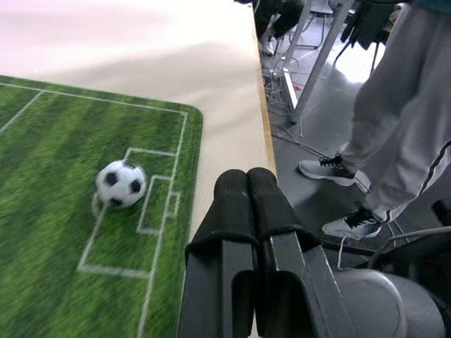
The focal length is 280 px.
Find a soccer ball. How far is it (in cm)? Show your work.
Position in the image: (121, 181)
Edges: (97, 174), (144, 192)
Apparent span = √((144 - 97)² + (192 - 174)²) = 50 px
Physical span ≈ 2.5 cm
Distance = focal length × physical span / apparent span = 280 × 2.5 / 50 = 14.0 cm
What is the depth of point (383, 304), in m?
0.28
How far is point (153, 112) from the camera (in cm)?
20.9
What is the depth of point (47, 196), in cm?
14.3
